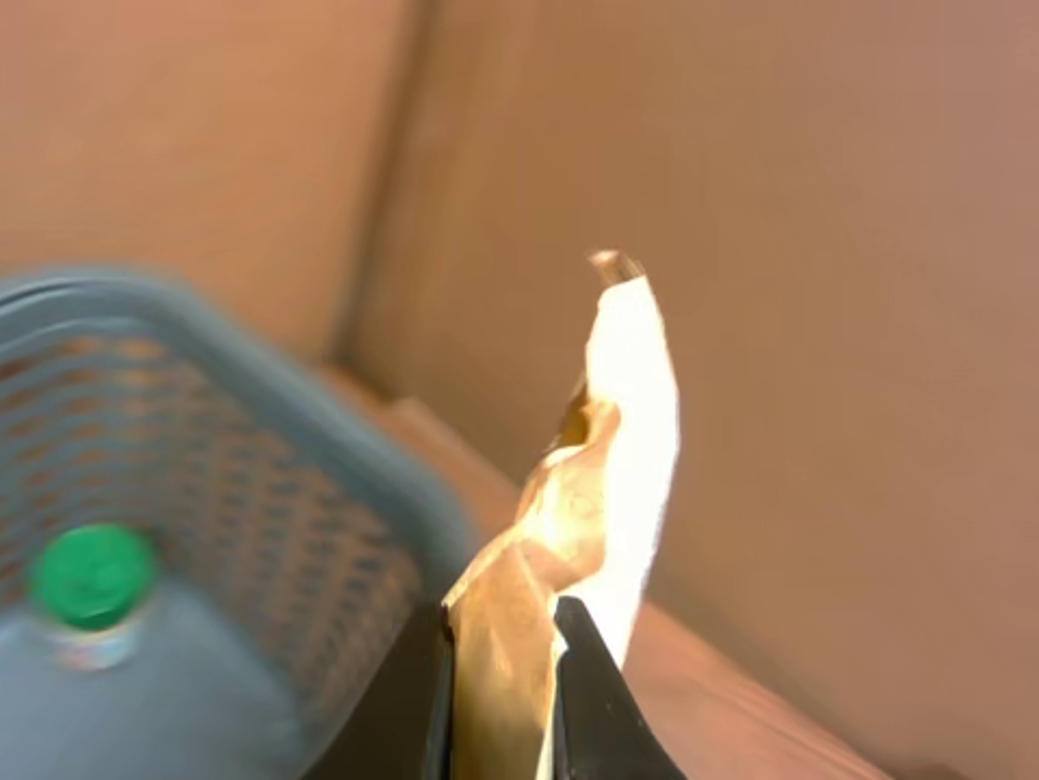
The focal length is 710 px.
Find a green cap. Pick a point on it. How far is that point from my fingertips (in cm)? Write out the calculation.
Where the fingertips would meet: at (456, 641), depth ~ 9.5 cm
Green cap: at (94, 573), depth ~ 44.2 cm
Forward = object depth - fingertip depth = 44.2 - 9.5 = 34.7 cm
Right of the fingertips ~ -23.3 cm
Down from the fingertips ~ 8.1 cm
Distance = sqrt(forward**2 + right**2 + down**2) = sqrt(34.7**2 + (-23.3)**2 + 8.1**2) = 42.6 cm
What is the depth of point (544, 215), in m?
0.60
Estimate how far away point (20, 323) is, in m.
0.36
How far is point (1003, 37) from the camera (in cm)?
37.8
